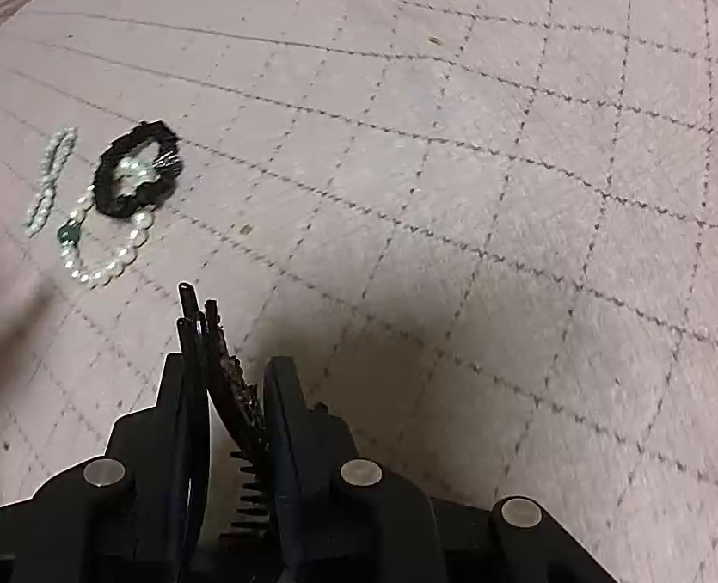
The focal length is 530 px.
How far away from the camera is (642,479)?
0.124 m

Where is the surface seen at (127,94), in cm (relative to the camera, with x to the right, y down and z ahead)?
(-13.4, -11.8, 27.6)

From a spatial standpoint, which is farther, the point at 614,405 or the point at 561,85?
the point at 561,85

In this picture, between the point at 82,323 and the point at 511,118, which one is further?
the point at 82,323

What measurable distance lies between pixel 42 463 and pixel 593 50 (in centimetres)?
28.8

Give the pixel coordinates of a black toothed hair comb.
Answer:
(231,455)

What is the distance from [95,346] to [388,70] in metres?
0.178

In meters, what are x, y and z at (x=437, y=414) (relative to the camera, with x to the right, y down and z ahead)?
(0.024, 0.036, 0.155)

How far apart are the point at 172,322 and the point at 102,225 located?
0.081m

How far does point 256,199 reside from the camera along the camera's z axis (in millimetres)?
212

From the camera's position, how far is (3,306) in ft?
0.826

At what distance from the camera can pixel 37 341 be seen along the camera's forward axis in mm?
231

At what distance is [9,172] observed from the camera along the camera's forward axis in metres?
0.301

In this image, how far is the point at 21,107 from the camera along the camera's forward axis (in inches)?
12.91

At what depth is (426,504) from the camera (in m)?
0.077

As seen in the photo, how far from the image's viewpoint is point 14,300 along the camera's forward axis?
0.821 feet

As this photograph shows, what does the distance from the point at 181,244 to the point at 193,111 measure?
0.079 m

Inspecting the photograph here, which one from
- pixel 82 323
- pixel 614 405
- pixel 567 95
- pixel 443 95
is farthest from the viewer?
pixel 82 323
